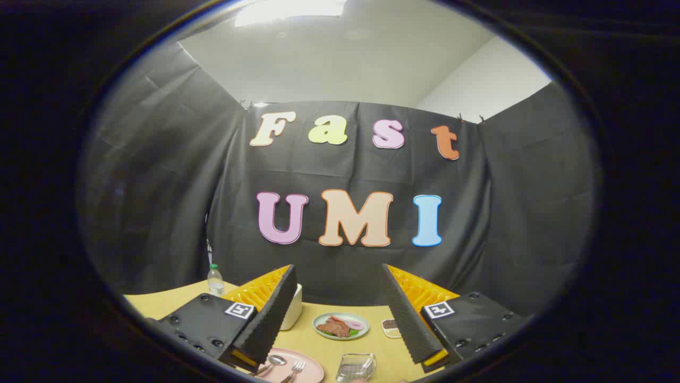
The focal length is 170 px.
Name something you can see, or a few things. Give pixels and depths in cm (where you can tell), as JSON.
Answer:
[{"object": "bottle", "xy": [215, 280], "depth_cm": 42.3}, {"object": "table", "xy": [159, 303]}, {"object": "small tray", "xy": [391, 327]}, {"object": "spoon", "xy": [272, 361]}, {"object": "wire holder", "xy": [356, 366]}, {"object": "pink plate", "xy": [313, 372]}]

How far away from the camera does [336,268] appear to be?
0.790 meters

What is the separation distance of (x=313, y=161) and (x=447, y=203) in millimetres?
784

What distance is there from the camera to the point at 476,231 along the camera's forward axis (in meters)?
0.713

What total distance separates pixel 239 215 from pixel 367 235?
2.389 ft

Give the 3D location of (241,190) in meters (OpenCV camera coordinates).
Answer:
(-0.615, -0.055, 0.915)

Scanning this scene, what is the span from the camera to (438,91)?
1436 millimetres

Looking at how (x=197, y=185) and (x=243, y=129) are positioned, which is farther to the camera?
(x=243, y=129)

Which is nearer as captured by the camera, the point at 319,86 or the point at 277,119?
the point at 277,119

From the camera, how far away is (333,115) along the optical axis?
103.6 cm

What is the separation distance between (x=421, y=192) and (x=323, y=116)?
823 mm

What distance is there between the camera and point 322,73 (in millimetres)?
1585

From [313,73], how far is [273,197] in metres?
1.886

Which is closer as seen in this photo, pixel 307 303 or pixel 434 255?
pixel 307 303

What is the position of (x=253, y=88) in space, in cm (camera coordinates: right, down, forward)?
(-127.9, -177.5, 172.3)

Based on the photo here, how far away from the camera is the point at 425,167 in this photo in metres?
0.896

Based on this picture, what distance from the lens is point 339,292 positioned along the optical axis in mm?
760

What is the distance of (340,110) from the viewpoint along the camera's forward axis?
104.8 centimetres
